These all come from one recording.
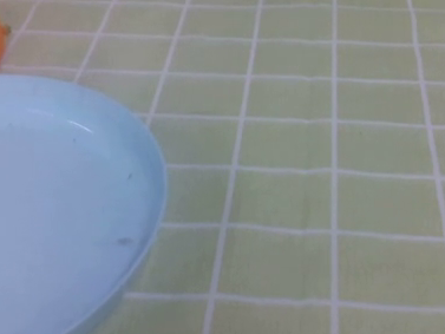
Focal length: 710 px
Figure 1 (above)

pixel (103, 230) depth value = 320 millimetres
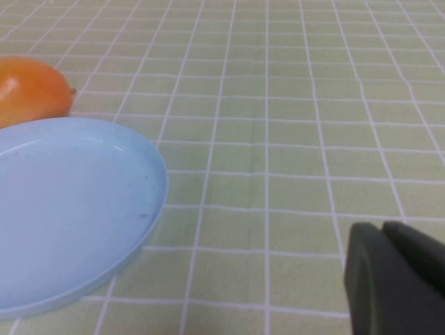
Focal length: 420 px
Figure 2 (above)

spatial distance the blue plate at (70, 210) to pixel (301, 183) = 182 millimetres
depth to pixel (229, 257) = 288 millimetres
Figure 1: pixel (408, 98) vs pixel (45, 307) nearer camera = pixel (45, 307)
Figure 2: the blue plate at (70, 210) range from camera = 316 millimetres
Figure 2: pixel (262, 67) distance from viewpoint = 498 millimetres
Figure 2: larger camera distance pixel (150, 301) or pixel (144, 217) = pixel (144, 217)
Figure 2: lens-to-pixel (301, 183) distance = 345 millimetres
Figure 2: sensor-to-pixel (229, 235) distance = 303 millimetres
